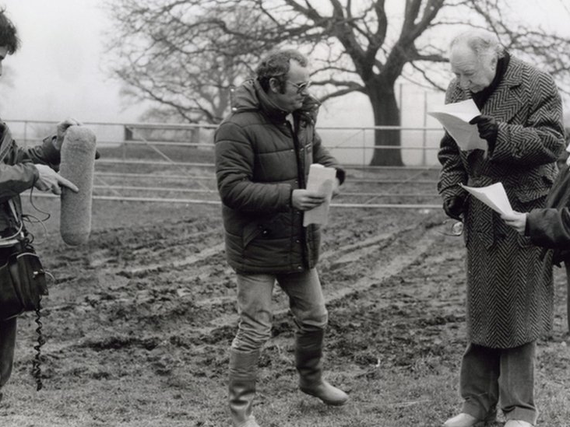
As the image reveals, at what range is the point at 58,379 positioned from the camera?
204 inches

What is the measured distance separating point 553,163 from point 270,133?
4.13 feet

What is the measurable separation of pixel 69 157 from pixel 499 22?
14.5 meters

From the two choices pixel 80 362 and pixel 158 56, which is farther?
pixel 158 56

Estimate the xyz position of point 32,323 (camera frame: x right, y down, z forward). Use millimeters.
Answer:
(-1765, 772, 6368)

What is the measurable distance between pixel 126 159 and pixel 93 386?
977cm

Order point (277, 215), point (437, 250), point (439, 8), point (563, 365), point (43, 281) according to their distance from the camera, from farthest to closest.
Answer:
point (439, 8) → point (437, 250) → point (563, 365) → point (277, 215) → point (43, 281)

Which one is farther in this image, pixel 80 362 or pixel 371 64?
pixel 371 64

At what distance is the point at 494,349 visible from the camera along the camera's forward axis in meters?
4.11

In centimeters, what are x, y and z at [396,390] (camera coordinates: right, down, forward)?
(60, 95, 488)

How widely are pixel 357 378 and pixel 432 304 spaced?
2196 millimetres

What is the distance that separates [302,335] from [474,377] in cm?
85

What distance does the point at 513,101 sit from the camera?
385 centimetres

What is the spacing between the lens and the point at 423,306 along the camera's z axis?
716 centimetres

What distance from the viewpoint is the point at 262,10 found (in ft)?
60.1

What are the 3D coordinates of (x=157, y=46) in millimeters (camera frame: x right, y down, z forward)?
(-2593, -3410, 18549)

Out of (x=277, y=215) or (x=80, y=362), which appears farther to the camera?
(x=80, y=362)

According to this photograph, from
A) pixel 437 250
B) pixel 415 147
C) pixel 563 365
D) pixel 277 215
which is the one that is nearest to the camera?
pixel 277 215

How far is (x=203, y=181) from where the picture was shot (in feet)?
54.2

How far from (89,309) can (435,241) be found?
495cm

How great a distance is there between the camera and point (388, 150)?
16.8 meters

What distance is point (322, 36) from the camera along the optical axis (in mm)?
17917

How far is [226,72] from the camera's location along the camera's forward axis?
18.6 meters
